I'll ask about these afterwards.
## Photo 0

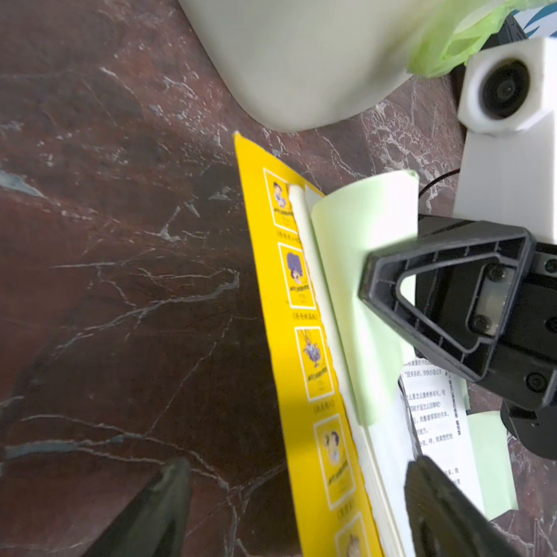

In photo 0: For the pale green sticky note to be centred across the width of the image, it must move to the left.
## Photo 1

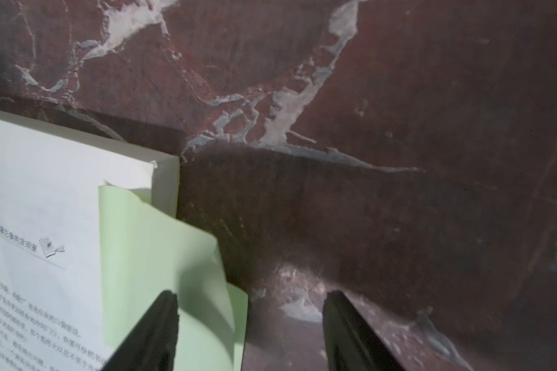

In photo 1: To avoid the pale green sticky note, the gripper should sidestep right.
